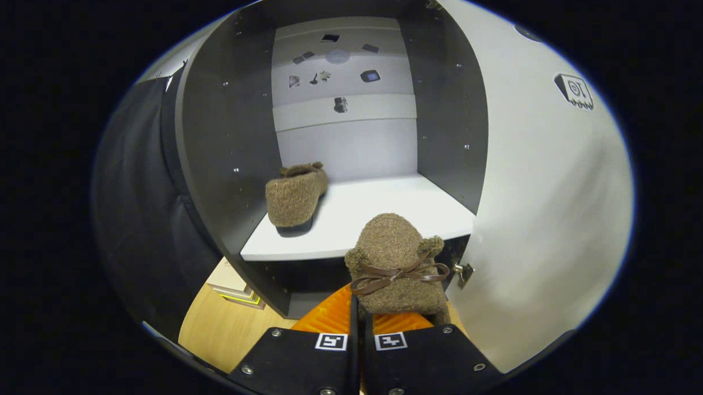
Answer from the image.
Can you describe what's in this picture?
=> A gripper with orange fingers is at a brown fuzzy shoe with a bow, in front of an open dark cabinet where a similar shoe sits on a white shelf.
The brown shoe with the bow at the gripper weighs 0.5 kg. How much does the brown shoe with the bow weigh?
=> 0.5 kg
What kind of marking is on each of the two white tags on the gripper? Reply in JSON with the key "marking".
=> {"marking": "black and white square marker pattern"}
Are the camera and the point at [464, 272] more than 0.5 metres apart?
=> No.
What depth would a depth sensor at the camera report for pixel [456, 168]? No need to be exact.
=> 0.27 metres.
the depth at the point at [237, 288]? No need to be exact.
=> 0.34 metres.
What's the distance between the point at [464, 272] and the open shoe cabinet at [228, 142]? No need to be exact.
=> 0.40 metres.
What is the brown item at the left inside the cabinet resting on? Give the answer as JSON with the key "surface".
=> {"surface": "white shelf"}
